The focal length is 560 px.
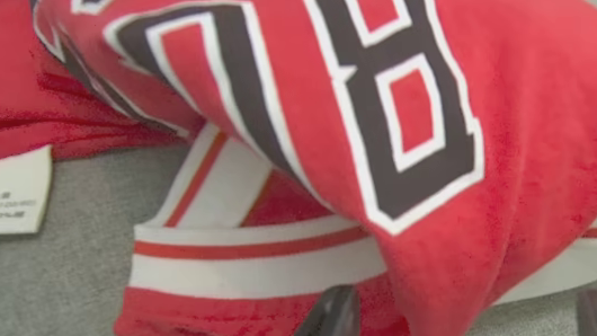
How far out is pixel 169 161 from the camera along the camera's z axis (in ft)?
0.677

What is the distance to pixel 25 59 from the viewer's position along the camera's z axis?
21.6 cm

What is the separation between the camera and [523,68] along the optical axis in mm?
124

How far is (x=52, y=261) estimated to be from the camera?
17.6cm

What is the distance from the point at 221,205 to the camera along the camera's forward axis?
0.147 m

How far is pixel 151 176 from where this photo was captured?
202mm
